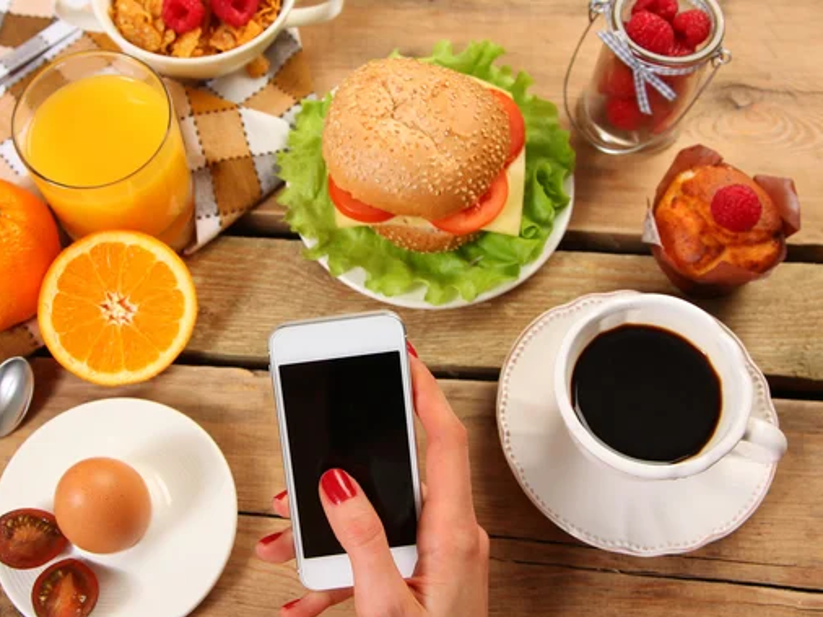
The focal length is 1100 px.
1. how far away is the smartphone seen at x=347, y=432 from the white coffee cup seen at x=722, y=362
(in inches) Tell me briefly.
It's about 7.0 inches.
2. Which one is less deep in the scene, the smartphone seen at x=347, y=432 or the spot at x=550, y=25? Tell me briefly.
The smartphone seen at x=347, y=432 is nearer the lens.
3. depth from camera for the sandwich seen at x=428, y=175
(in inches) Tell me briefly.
21.4 inches.
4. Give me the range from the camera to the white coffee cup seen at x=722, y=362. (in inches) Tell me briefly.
The depth is 20.0 inches.
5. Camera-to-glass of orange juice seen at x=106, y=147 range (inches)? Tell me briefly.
22.5 inches or so.
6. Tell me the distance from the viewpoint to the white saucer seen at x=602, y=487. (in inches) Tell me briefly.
Somewhere near 20.9 inches.
